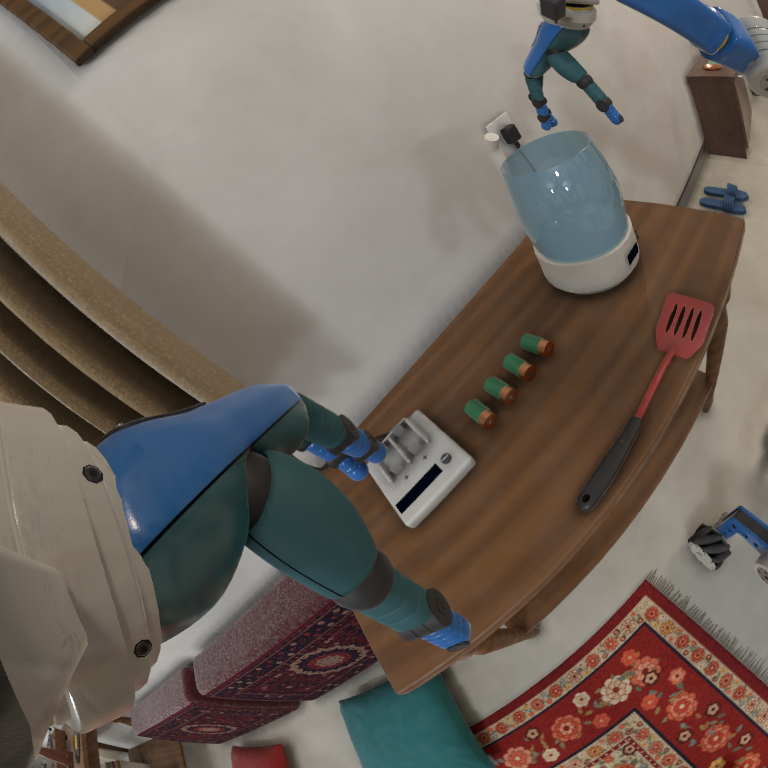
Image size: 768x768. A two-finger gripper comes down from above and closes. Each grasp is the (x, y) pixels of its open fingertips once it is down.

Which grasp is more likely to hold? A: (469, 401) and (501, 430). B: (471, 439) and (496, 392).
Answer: A

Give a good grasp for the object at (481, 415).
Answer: [[472, 428], [493, 405]]

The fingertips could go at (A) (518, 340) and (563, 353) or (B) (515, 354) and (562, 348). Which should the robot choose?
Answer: A

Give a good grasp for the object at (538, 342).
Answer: [[518, 340], [555, 362]]

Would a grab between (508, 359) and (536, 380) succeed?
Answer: Yes

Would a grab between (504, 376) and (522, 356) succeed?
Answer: Yes

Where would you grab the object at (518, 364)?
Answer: [[511, 382], [529, 360]]

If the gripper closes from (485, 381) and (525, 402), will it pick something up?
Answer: Yes

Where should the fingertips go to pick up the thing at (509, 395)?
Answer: [[492, 406], [511, 382]]

